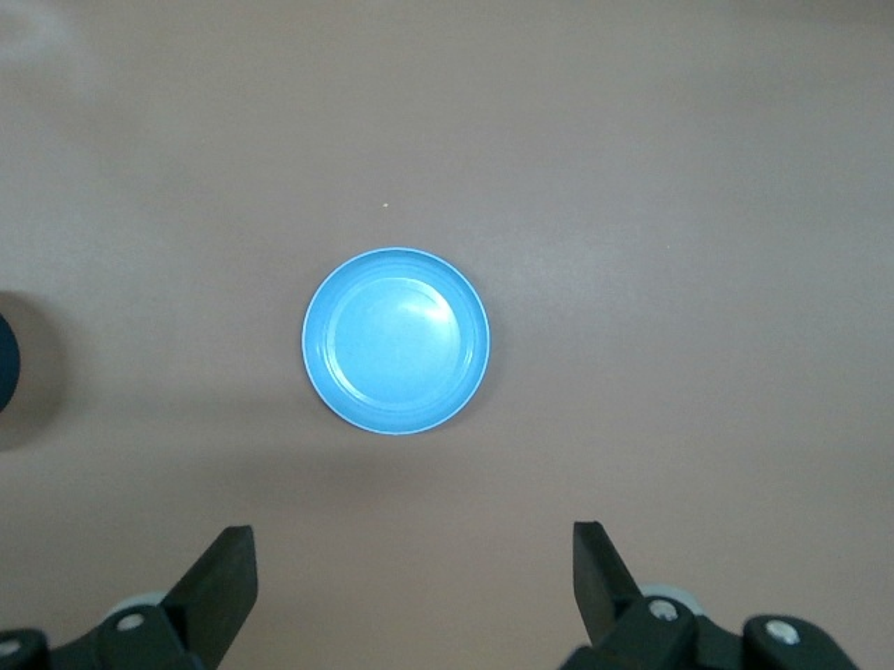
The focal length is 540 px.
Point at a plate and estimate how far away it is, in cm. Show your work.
Position in the image: (397, 339)
Endpoints: (329, 274), (462, 407)
Span in pixels = √((462 − 329)² + (407 − 274)²) = 188 px
Physical span ≈ 19.7 cm
Distance = focal length × physical span / span in pixels = 540 × 19.7 / 188 = 56.6 cm
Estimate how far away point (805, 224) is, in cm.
59.4
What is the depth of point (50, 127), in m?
0.58
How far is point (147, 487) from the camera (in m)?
0.59
